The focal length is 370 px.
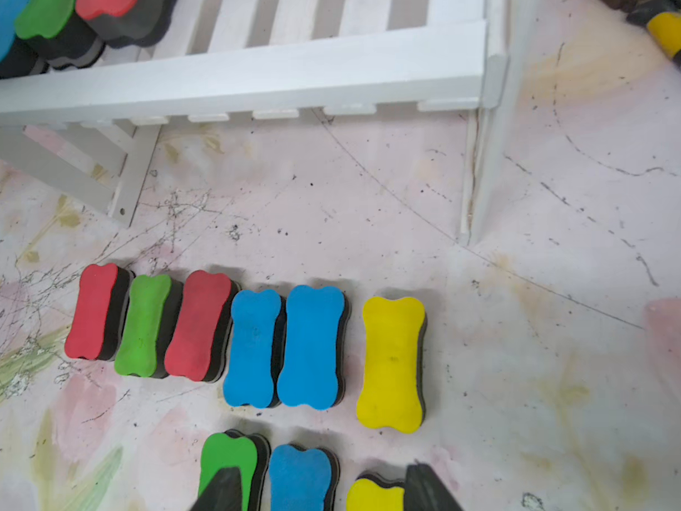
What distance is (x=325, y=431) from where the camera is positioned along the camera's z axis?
0.230m

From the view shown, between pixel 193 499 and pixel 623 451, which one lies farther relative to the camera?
pixel 193 499

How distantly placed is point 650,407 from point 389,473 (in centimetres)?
13.8

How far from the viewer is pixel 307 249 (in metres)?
0.274

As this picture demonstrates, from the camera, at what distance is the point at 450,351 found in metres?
0.228

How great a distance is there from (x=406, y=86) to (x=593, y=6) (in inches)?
9.60

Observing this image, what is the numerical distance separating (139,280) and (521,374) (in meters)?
0.268

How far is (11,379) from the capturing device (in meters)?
0.305

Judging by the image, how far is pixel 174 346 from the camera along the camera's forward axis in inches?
9.97

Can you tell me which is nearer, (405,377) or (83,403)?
(405,377)

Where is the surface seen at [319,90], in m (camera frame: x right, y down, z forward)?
(-0.008, -0.053, 0.132)

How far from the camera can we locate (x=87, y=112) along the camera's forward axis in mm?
165

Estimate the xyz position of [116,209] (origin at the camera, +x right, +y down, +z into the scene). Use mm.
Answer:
(-192, -37, 309)

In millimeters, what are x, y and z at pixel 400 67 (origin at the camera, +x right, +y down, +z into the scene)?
(19, -57, 125)

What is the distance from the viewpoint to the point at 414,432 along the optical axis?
21.8 cm

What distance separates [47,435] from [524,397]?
34.8cm

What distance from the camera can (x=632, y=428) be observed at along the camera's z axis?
0.644 feet

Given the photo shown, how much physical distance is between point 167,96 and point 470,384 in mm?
207

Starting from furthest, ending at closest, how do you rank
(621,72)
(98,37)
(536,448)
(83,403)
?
(83,403) > (621,72) > (536,448) > (98,37)

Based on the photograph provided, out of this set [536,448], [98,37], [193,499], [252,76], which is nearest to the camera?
[252,76]

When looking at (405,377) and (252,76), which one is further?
(405,377)

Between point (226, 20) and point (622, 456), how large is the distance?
0.275 m

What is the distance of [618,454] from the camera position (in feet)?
0.636
